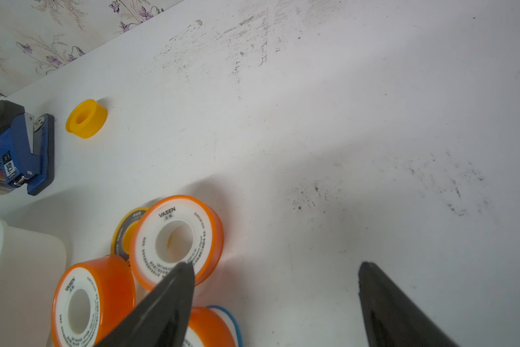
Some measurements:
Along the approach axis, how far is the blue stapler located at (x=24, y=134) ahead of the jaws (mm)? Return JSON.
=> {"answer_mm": 236}
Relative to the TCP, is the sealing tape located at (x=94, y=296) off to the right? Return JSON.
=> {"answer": false}
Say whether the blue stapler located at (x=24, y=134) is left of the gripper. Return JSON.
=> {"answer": true}
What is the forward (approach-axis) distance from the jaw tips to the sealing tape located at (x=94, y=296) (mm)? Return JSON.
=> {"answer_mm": 45}
